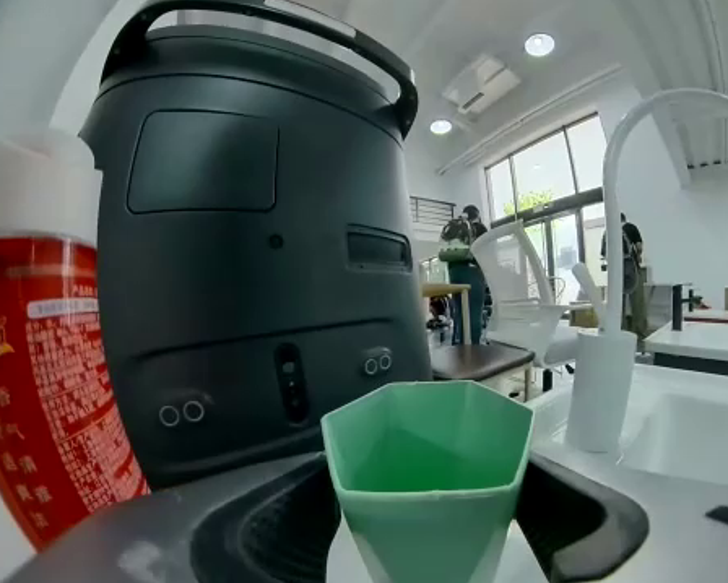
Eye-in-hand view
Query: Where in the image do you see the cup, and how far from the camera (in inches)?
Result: (428, 483), 4.1 in
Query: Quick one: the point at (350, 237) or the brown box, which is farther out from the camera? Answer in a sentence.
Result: There isn't a brown box in this view.
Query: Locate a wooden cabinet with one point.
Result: This image doesn't seem to have a wooden cabinet in it.
